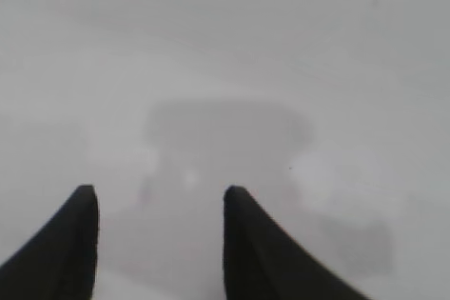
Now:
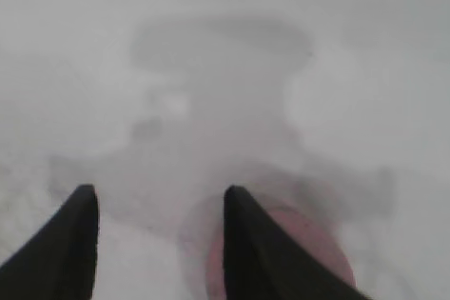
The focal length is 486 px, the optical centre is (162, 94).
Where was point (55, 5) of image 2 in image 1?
[57, 131]
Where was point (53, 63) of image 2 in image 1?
[56, 186]
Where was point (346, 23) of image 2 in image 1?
[324, 136]
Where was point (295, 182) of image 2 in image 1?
hidden
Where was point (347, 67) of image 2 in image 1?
[330, 177]
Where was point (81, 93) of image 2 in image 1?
hidden
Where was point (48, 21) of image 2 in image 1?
[51, 146]
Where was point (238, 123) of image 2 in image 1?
hidden
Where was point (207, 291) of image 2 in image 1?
out of view
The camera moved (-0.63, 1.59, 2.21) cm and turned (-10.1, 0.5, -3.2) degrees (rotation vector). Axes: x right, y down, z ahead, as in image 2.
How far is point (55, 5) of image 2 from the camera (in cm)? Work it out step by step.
Same point in image 1: (57, 131)
Lens distortion: small
Without the rotation = (57, 131) rotated by (10.1, -0.5, 3.2) degrees = (53, 39)
Disparity in y = 39 - 5 = 34 px
Pixels from centre = 39 - 94 = -55 px
Depth = (focal length × move down - pixels from centre × move ahead) / disparity = (486 × 1.59 - (-55) × 2.21) / 34 = (772.74 - (-121.55)) / 34 = 894.29 / 34 = 26.3 cm
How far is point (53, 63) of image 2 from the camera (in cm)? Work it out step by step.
Same point in image 1: (56, 186)
Lens distortion: small
Without the rotation = (56, 186) rotated by (10.1, -0.5, 3.2) degrees = (51, 93)
Disparity in y = 93 - 63 = 30 px
Pixels from centre = 93 - 94 = -1 px
Depth = (focal length × move down - pixels from centre × move ahead) / disparity = (486 × 1.59 - (-1) × 2.21) / 30 = (772.74 - (-2.21)) / 30 = 774.95 / 30 = 25.8 cm
